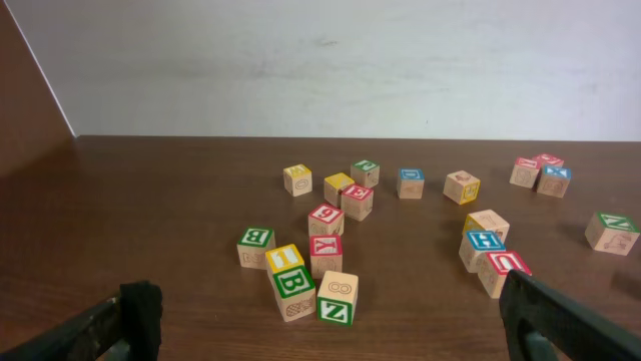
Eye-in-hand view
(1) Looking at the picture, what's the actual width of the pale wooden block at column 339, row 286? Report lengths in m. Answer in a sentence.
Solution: The pale wooden block at column 339, row 286 measures 0.031 m across.
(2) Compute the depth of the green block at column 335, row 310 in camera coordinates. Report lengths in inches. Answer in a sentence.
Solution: The z-distance from the camera to the green block at column 335, row 310 is 10.6 in.
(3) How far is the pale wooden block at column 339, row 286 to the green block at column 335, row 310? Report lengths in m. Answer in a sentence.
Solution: The pale wooden block at column 339, row 286 and the green block at column 335, row 310 are 0.019 m apart.
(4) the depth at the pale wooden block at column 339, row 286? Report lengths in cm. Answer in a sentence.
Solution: The estimated depth of the pale wooden block at column 339, row 286 from the camera is 27.4 cm.
